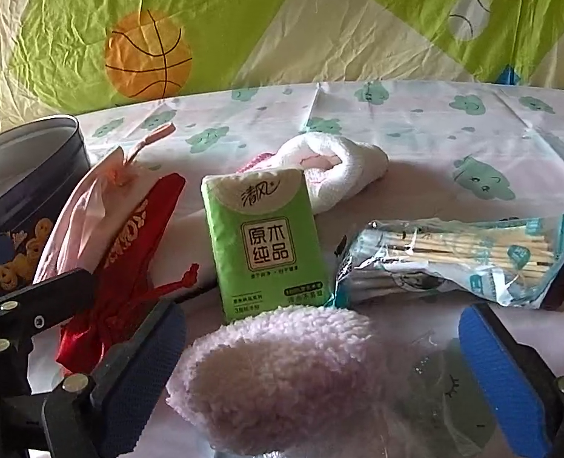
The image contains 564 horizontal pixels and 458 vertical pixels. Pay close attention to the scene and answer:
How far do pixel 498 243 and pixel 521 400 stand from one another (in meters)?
0.081

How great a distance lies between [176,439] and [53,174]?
209 mm

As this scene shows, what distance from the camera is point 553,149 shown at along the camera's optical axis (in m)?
0.273

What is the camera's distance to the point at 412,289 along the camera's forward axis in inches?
6.29

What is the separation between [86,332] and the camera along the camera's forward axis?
0.492ft

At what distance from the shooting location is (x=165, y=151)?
37.9 centimetres

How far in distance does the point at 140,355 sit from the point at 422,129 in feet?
1.068

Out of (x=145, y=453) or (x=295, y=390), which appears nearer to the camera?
(x=295, y=390)

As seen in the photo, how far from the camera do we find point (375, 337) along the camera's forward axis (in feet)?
0.371

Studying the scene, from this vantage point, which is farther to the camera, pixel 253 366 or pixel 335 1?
pixel 335 1

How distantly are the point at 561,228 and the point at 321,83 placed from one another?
15.58 inches

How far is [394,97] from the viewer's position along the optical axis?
0.417 m

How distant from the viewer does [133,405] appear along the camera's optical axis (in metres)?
0.077

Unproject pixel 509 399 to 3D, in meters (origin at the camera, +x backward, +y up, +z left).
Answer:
(-0.070, -0.042, -0.053)

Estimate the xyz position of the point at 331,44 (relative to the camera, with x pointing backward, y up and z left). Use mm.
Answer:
(-454, 247, -62)

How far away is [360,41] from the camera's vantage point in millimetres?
444

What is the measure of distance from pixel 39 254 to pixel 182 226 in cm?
13.4

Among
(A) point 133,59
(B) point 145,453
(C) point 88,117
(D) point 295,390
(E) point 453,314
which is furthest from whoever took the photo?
(C) point 88,117

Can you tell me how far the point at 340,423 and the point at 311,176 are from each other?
0.431 feet

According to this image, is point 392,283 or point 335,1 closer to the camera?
point 392,283

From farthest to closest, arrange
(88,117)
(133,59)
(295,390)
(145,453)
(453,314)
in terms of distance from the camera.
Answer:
(88,117)
(133,59)
(453,314)
(145,453)
(295,390)

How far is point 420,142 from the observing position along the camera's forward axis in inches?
12.30

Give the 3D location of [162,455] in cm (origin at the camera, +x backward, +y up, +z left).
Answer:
(-13.0, -9.5, 5.2)
